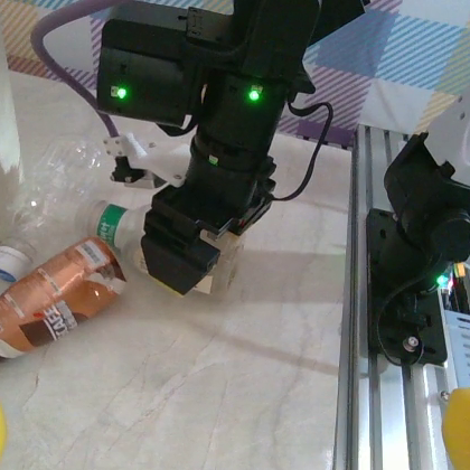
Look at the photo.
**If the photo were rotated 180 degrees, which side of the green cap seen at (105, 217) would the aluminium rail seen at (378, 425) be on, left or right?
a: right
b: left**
b

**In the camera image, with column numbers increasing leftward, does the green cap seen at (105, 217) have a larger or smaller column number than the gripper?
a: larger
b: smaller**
a

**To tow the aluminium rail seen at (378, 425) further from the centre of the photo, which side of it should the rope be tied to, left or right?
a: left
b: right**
b

